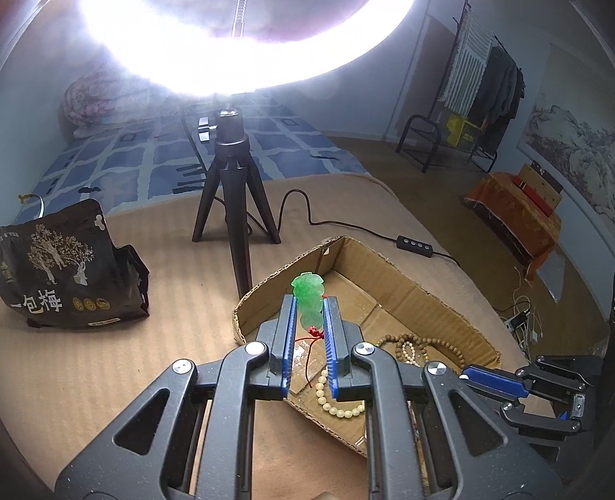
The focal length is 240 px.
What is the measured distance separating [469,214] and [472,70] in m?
1.19

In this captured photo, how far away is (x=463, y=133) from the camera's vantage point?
1560 millimetres

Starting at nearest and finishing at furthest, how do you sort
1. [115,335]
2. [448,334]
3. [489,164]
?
[115,335] < [448,334] < [489,164]

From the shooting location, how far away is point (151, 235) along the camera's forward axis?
293 millimetres

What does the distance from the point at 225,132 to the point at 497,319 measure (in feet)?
1.58

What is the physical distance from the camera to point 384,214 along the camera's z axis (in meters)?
0.44

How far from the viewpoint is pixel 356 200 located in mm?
456

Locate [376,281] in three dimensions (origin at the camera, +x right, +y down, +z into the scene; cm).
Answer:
(8.1, 4.6, 27.3)

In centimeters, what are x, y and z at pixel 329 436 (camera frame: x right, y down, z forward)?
(1.9, 18.0, 16.5)

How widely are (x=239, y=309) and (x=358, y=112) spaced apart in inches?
72.43

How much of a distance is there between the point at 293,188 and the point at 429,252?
0.892ft

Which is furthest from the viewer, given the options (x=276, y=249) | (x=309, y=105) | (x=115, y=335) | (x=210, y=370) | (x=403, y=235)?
(x=309, y=105)

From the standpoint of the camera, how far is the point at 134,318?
0.20 meters

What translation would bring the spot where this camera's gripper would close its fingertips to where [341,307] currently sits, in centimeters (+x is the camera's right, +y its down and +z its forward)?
(3.9, 4.1, 13.8)

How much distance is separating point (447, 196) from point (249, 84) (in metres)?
1.61

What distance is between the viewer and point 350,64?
50.51 inches

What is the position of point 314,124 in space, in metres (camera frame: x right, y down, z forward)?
(0.042, -0.850, 1.560)

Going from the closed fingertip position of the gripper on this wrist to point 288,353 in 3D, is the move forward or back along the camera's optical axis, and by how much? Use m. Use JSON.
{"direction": "back", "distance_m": 0.054}

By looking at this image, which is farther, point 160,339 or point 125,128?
point 125,128

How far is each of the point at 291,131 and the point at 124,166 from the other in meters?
0.53

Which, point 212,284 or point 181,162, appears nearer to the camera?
point 212,284

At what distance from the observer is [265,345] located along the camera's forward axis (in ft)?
0.26

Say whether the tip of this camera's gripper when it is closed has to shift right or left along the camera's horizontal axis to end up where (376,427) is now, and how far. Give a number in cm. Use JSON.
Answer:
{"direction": "right", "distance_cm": 1.8}

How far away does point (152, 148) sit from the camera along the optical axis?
0.50 m

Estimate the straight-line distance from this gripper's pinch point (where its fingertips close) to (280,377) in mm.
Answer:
64

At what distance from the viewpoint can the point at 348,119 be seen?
163.3cm
